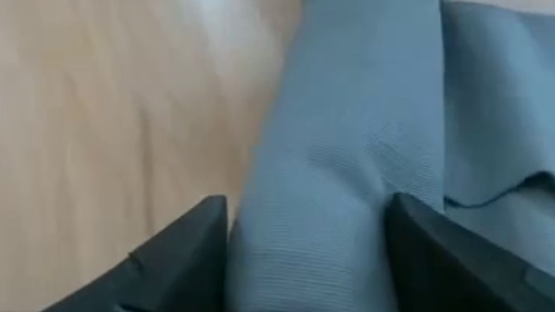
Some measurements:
Query: I'd like the distance from the camera to the spot at pixel 399,110. Answer in m.
Result: From where the picture was taken, the spot at pixel 399,110 is about 0.120 metres away.
Query: Is it the case that the spot at pixel 407,71 is closer to the camera than the spot at pixel 474,107? Yes or no?
Result: yes
Query: Between the spot at pixel 399,110 and the spot at pixel 464,175, how far is it (m)?
Result: Going straight from the spot at pixel 464,175 to the spot at pixel 399,110 covers 0.034 metres.
Query: Say which is nearer to the lens: the spot at pixel 508,71 or the spot at pixel 538,265.
Result: Comparing how far the spot at pixel 508,71 and the spot at pixel 538,265 are from the camera, the nearer is the spot at pixel 538,265.
Query: Would the spot at pixel 416,236 be farther from the viewpoint than the spot at pixel 464,175? Yes or no?
Result: no
